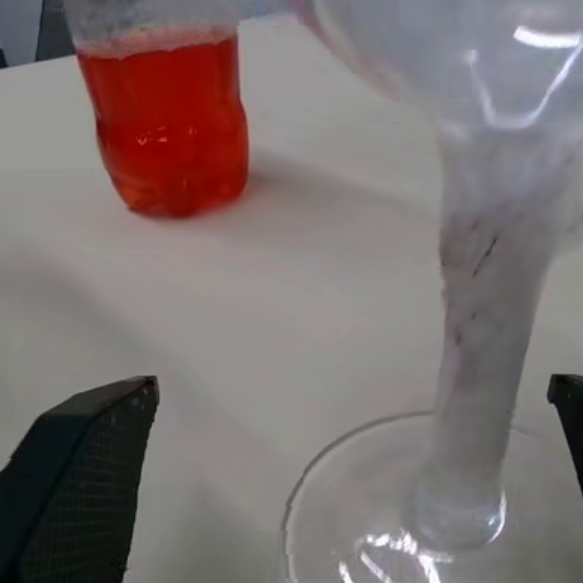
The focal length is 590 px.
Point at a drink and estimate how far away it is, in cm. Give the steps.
Location: (164, 86)
Endpoints: (155, 31), (177, 216)
Size in the image = sqrt((177 - 155)^2 + (216 - 31)^2) = 186 px
True size: about 7.2 cm
Depth = focal length * true size / size in the image = 590 * 7.2 / 186 = 22.8 cm
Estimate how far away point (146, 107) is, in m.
0.228
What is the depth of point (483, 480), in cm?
11.7
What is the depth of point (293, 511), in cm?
13.1
